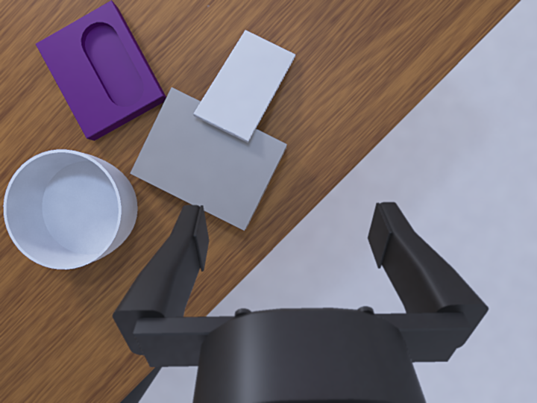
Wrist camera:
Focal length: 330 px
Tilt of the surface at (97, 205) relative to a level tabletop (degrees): 0
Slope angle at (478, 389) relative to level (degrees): 0
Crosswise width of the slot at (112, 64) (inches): 1.2
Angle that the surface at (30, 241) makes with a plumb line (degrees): 3
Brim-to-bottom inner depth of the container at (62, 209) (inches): 1.3
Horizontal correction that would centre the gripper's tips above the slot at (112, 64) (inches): 7.3
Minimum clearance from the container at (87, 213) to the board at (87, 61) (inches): 0.6
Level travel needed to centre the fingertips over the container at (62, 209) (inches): 6.6
